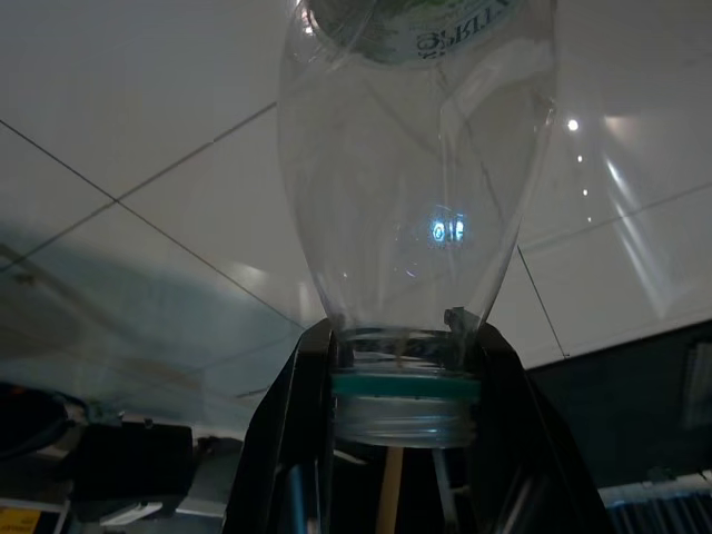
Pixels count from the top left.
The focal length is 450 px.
**Estimate the camera's range to pixel (x=83, y=165). (Unit: m) Number only.**
0.799

**I'd like to know which is nearer the camera: pixel (x=258, y=423) or pixel (x=566, y=247).**
pixel (x=258, y=423)

**Looking at this photo, what's the depth of pixel (x=31, y=185), in m? Number only.**
0.827

**farther from camera: pixel (x=62, y=246) or pixel (x=39, y=144)?**
pixel (x=62, y=246)

**What distance is pixel (x=129, y=237) from the camera at, in m? Number only.**
0.928

**Compute the norm of the vector from pixel (x=566, y=247) to pixel (x=129, y=237). (Unit: m) Number only.**
0.947

